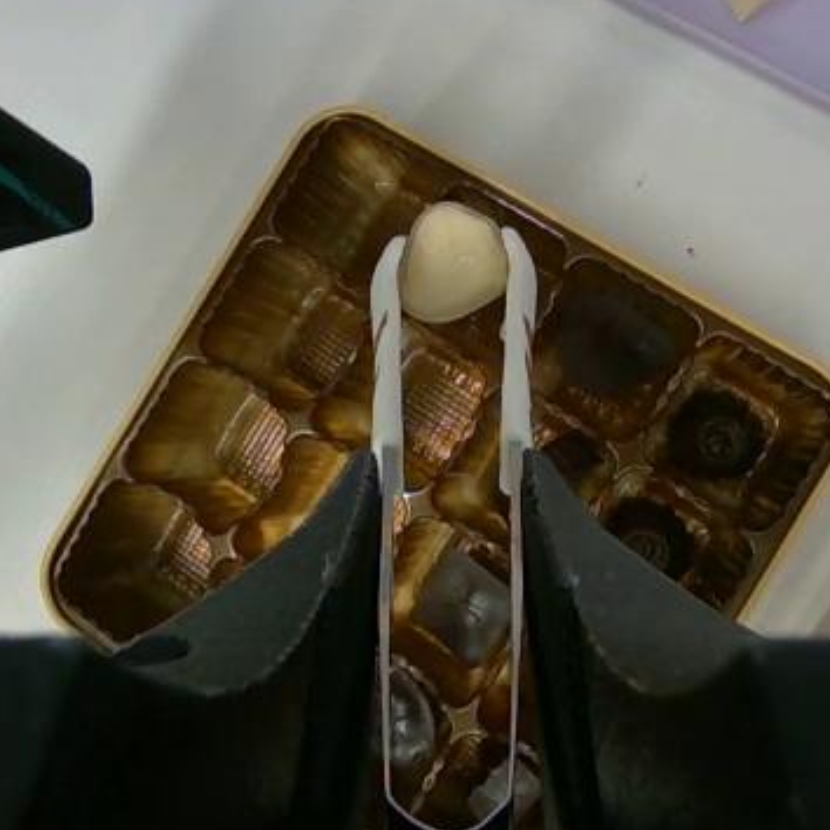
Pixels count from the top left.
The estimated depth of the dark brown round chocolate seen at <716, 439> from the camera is ten inches.
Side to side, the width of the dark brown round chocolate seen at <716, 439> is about one inch.
